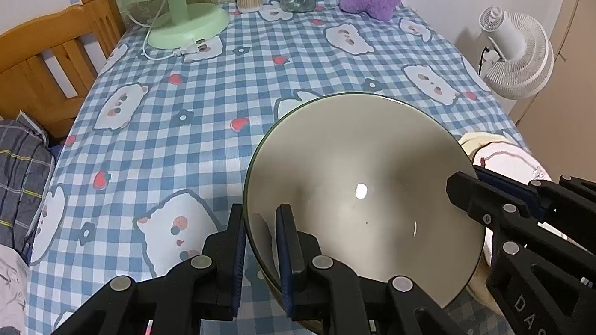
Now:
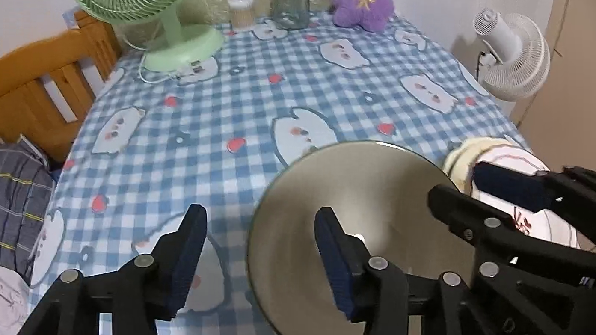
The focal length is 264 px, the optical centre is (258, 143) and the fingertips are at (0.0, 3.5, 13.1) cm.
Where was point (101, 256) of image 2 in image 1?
[102, 232]
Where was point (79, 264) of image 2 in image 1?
[80, 241]
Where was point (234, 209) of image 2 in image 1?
[236, 187]
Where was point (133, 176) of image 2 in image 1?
[135, 152]
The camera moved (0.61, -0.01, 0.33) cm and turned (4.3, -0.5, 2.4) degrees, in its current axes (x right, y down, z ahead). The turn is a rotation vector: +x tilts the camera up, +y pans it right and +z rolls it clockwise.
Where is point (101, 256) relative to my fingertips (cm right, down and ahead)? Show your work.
Match in image 1: (102, 232)
Lens distortion: too large to triangulate
Depth ≈ 21.9 cm
Right of the camera ≈ -16.3 cm
Down from the camera ≈ 11.7 cm
From the fingertips = (right, down, depth) − fingertips = (-16.3, 11.7, 21.9) − (0.0, 3.5, 13.1) = (-16.3, 8.2, 8.8) cm
Between the fingers? no
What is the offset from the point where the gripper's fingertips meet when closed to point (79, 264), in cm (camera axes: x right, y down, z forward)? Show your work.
Match in image 1: (80, 241)
Lens distortion: too large to triangulate
Depth ≈ 21.1 cm
Right of the camera ≈ -19.2 cm
Down from the camera ≈ 12.9 cm
From the fingertips = (right, down, depth) − fingertips = (-19.2, 12.9, 21.1) − (0.0, 3.5, 13.1) = (-19.2, 9.4, 8.0) cm
Between the fingers? no
